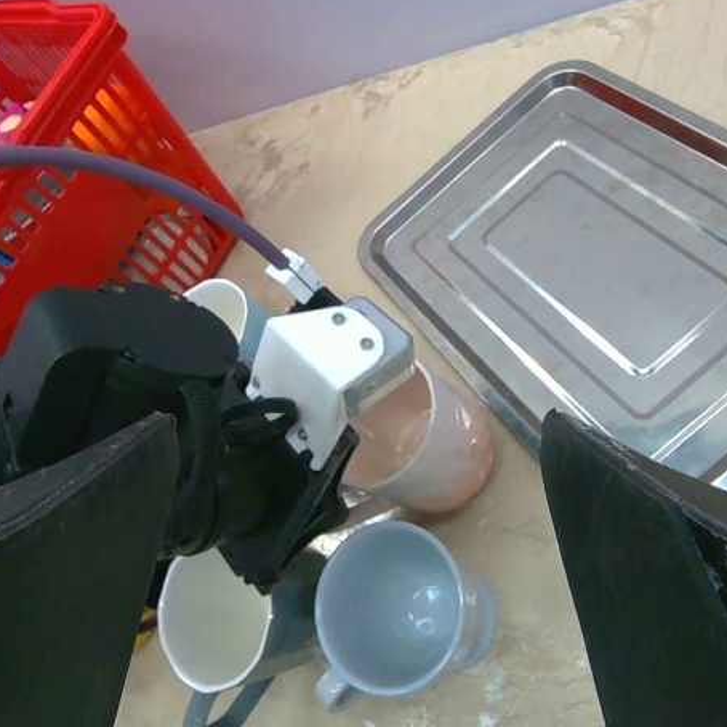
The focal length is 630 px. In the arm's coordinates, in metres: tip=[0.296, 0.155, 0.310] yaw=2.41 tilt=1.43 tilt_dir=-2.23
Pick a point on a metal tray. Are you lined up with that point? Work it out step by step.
Metal tray: pixel (622, 266)
Going straight down, the gripper lands at: (584, 606)
Offset right in the image ≈ 0.068 m
Offset up in the image ≈ 0.222 m
Image right, in the arm's axes = (cos(yaw), sin(yaw)) = (cos(2.41), sin(2.41)) = (-0.744, 0.668)
Image up, in the arm's axes = (-sin(yaw), cos(yaw)) = (-0.668, -0.744)
Move = offset right · image right + offset up · image up = 0.068 · (-0.744, 0.668) + 0.222 · (-0.668, -0.744) = (-0.199, -0.120) m
New position = tip + move = (0.296, 0.155) + (-0.199, -0.120) = (0.097, 0.035) m
Length of the move = √((-0.199)² + (-0.120)²) = 0.232 m
Lined up (within 0.02 m)? 0.232 ≥ 0.02, so no
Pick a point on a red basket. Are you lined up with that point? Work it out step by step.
Red basket: pixel (48, 229)
Going straight down, the gripper lands at: (584, 606)
Offset right in the image ≈ -0.312 m
Offset up in the image ≈ 0.264 m
Image right, in the arm's axes = (cos(yaw), sin(yaw)) = (cos(2.41), sin(2.41)) = (-0.744, 0.668)
Image up, in the arm's axes = (-sin(yaw), cos(yaw)) = (-0.668, -0.744)
Move = offset right · image right + offset up · image up = -0.312 · (-0.744, 0.668) + 0.264 · (-0.668, -0.744) = (0.056, -0.405) m
New position = tip + move = (0.296, 0.155) + (0.056, -0.405) = (0.352, -0.250) m
Length of the move = √(0.056² + (-0.405)²) = 0.409 m
Lined up (within 0.02 m)? 0.409 ≥ 0.02, so no
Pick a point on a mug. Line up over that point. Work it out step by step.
Mug: pixel (404, 618)
Going straight down, the gripper lands at: (584, 606)
Offset right in the image ≈ -0.103 m
Offset up in the image ≈ -0.004 m
Image right, in the arm's axes = (cos(yaw), sin(yaw)) = (cos(2.41), sin(2.41)) = (-0.744, 0.668)
Image up, in the arm's axes = (-sin(yaw), cos(yaw)) = (-0.668, -0.744)
Move = offset right · image right + offset up · image up = -0.103 · (-0.744, 0.668) + (-0.004) · (-0.668, -0.744) = (0.079, -0.066) m
New position = tip + move = (0.296, 0.155) + (0.079, -0.066) = (0.375, 0.089) m
Length of the move = √(0.079² + (-0.066)²) = 0.103 m
Already lined up (within 0.02 m)? 0.103 ≥ 0.02, so no
